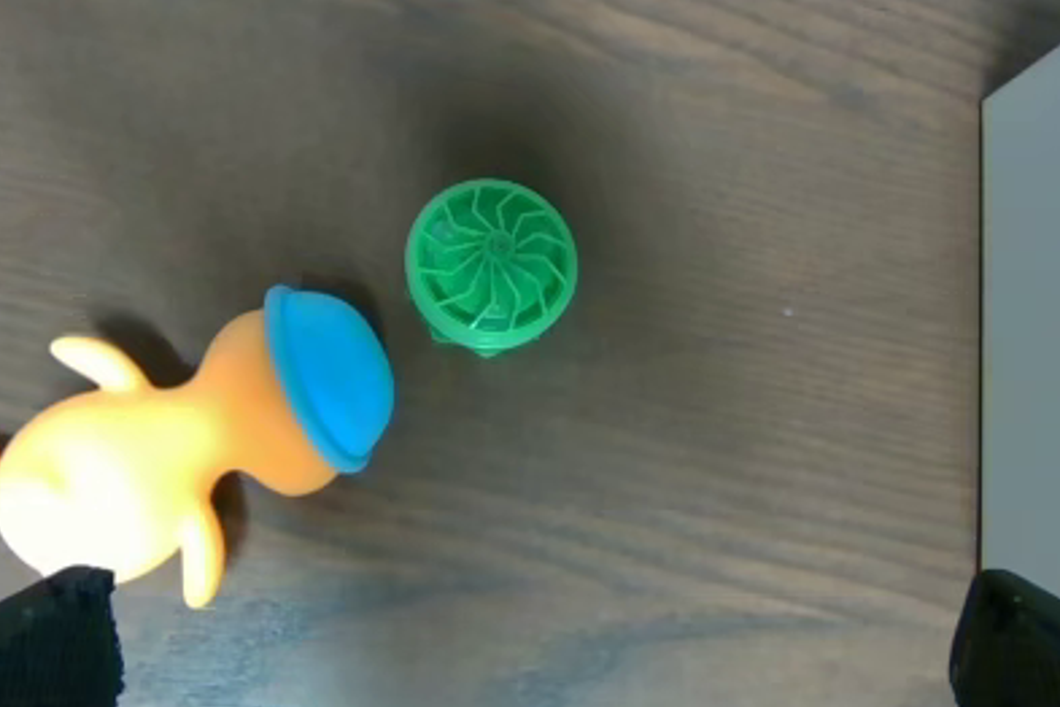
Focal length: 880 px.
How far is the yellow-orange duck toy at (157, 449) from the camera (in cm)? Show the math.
Actual size ≈ 9.6 cm
Edge pixels: (31, 562), (327, 298)
Apparent size = √((327 - 31)² + (562 - 298)²) = 397 px
Depth = focal length · actual size / apparent size = 880 · 9.6 / 397 = 21.3 cm
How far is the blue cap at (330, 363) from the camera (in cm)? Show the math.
Actual size ≈ 4.7 cm
Edge pixels: (293, 289), (371, 446)
Apparent size = √((371 - 293)² + (446 - 289)²) = 175 px
Depth = focal length · actual size / apparent size = 880 · 4.7 / 175 = 23.6 cm
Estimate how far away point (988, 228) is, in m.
0.320
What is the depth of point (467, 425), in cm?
27.4
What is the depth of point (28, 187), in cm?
26.9
